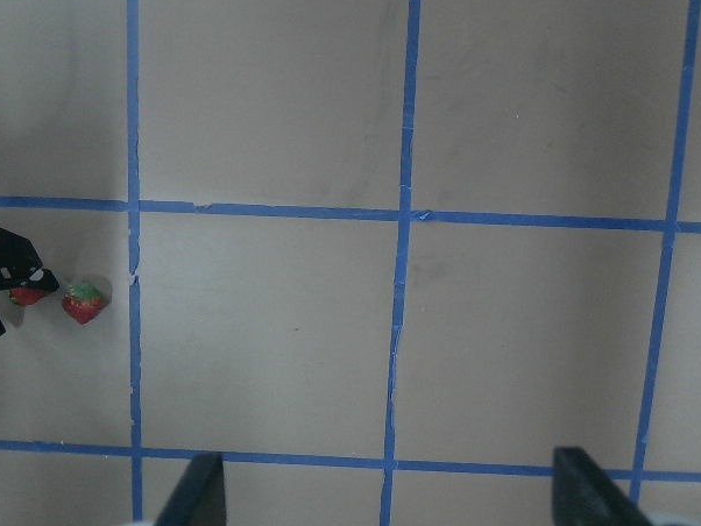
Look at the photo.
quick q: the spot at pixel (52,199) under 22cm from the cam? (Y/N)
N
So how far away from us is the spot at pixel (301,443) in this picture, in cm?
about 51.5cm
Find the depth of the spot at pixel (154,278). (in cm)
about 49.4cm
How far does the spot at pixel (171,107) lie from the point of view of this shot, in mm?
about 474mm
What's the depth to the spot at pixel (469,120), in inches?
about 18.7in
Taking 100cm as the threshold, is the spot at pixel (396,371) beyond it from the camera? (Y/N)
N
